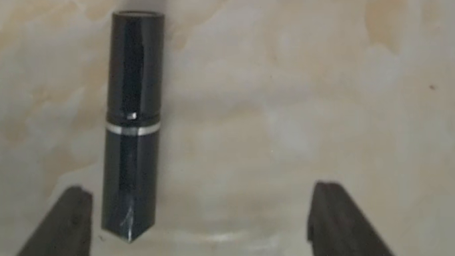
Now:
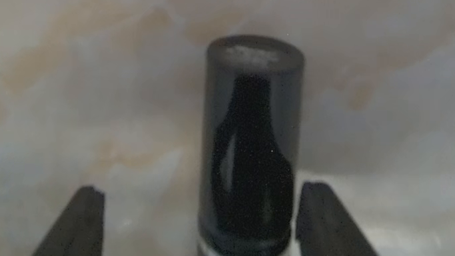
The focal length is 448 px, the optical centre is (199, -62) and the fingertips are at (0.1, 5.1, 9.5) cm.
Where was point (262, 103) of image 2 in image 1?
[139, 31]
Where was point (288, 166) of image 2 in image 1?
[155, 70]
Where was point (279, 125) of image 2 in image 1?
[148, 45]
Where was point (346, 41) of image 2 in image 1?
[171, 12]
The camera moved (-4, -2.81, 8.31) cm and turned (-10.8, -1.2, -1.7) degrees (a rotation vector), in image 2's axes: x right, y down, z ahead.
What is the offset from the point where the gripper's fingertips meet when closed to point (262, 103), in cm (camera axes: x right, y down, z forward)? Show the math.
Same point in image 1: (139, 31)
Lens distortion: small
Corrected for the turn = (139, 31) rotated by (10.8, 1.2, 1.7) degrees = (148, -56)
Disparity in y = -56 - 103 = -159 px
Pixels from centre = -56 - (-62) = 6 px
Depth = (focal length × move down - pixels from centre × move ahead) / disparity = (448 × (-2.81) - 6 × 8.31) / (-159) = (-1258.88 - 49.86) / (-159) = -1308.74 / (-159) = 8.2 cm
Right of the camera ≈ 1.2 cm
Down from the camera ≈ 2.8 cm
Offset = (right, down, depth) - fingertips = (1.2, 2.8, 8.2) - (0.1, 5.1, 9.5) = (1.1, -2.3, -1.3) cm
Between the fingers? no
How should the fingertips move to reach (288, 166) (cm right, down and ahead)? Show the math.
Same point in image 1: (155, 70)
Lens distortion: small
Corrected for the turn = (155, 70) rotated by (10.8, 1.2, 1.7) degrees = (163, -19)
Disparity in y = -19 - 166 = -185 px
Pixels from centre = -19 - (-62) = 43 px
Depth = (focal length × move down - pixels from centre × move ahead) / disparity = (448 × (-2.81) - 43 × 8.31) / (-185) = (-1258.88 - 357.33) / (-185) = -1616.21 / (-185) = 8.7 cm
Right of the camera ≈ 1.7 cm
Down from the camera ≈ 4.1 cm
Offset = (right, down, depth) - fingertips = (1.7, 4.1, 8.7) - (0.1, 5.1, 9.5) = (1.6, -1.0, -0.8) cm
Between the fingers? maybe
